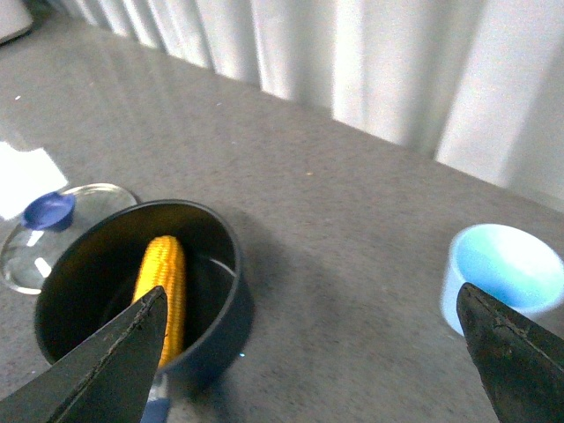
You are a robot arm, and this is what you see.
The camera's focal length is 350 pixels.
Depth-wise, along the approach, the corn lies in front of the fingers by 19cm.
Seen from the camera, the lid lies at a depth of 40cm.
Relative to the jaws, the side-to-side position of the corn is 12cm to the left.
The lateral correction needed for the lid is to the left.
